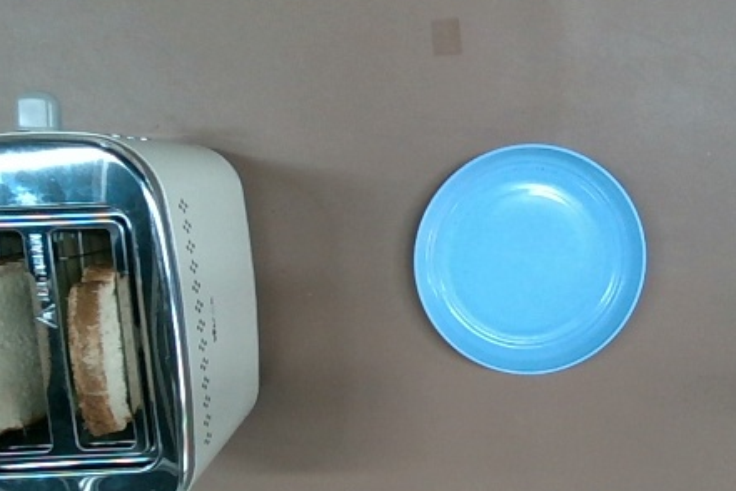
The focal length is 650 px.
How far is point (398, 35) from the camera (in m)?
0.541
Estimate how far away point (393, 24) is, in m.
0.539
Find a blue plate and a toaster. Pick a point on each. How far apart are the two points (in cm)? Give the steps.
Blue plate: pixel (529, 251), depth ≈ 56.6 cm
Toaster: pixel (59, 201), depth ≈ 37.5 cm
Offset in the image plane ≈ 29.7 cm
Depth offset = 56.6 - 37.5 = 19.1 cm
Straight-line distance = sqrt(offset in the image plane^2 + depth offset^2) = sqrt(29.7^2 + 19.1^2) = 35.3 cm
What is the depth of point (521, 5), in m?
0.540
